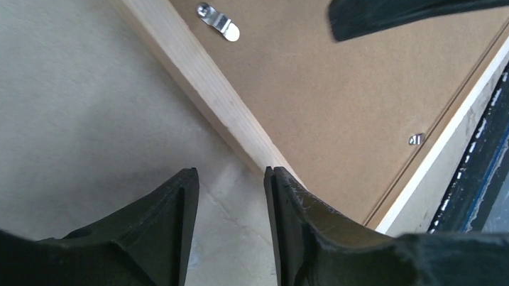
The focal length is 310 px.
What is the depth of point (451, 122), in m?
0.256
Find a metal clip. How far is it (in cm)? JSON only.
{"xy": [211, 15], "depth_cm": 14.0}
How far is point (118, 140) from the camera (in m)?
0.133
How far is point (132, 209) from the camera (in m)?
0.092
